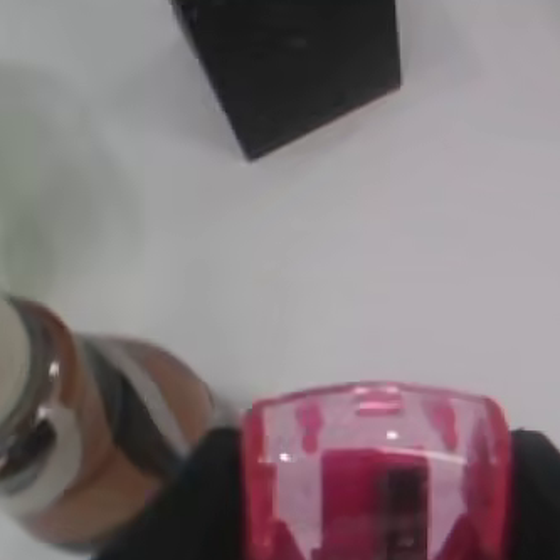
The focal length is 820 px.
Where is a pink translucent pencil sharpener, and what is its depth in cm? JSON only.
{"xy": [377, 481], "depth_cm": 10.4}
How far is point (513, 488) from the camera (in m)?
0.103
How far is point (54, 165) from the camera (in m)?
0.337
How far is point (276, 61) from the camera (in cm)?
29.1
